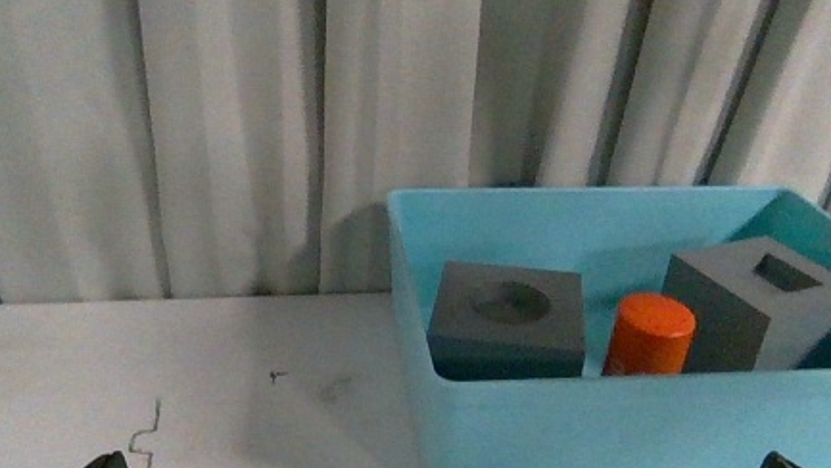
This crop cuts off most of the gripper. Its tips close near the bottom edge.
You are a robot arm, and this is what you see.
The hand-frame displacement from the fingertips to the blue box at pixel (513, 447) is 7.3 centimeters right, 19.7 centimeters down and 23.0 centimeters forward.
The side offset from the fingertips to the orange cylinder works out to 16.6 centimeters right.
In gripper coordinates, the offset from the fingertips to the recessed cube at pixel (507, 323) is 8.4 centimeters right, 17.6 centimeters down and 32.1 centimeters forward.
